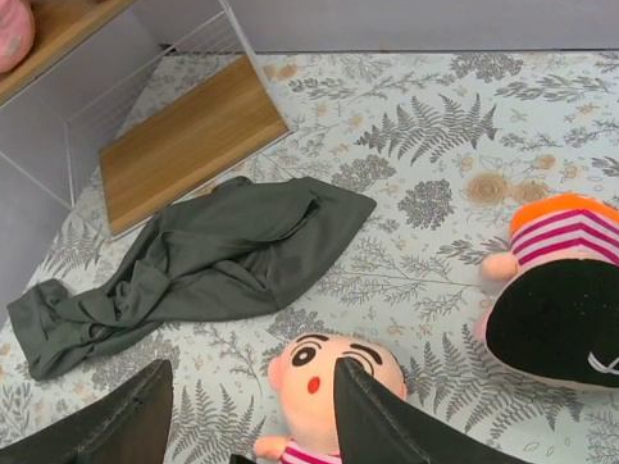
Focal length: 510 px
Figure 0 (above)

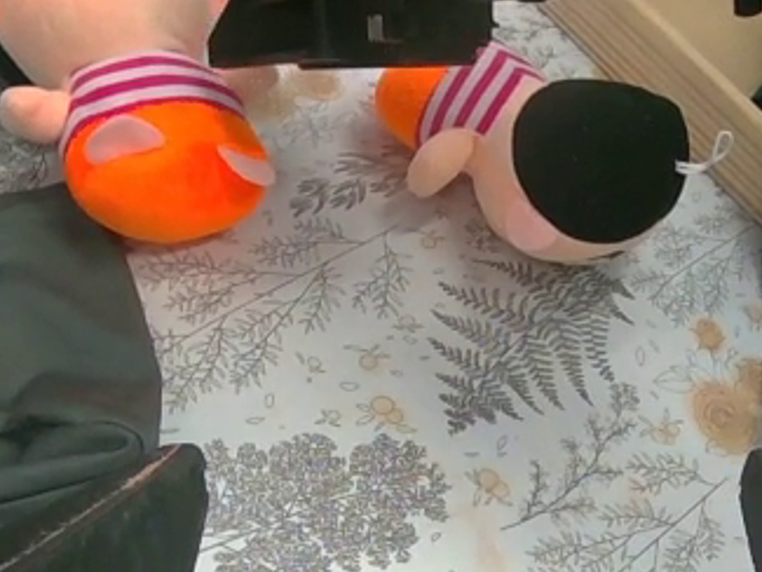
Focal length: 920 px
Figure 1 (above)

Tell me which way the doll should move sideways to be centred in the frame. Right
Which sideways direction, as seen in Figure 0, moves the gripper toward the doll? Right
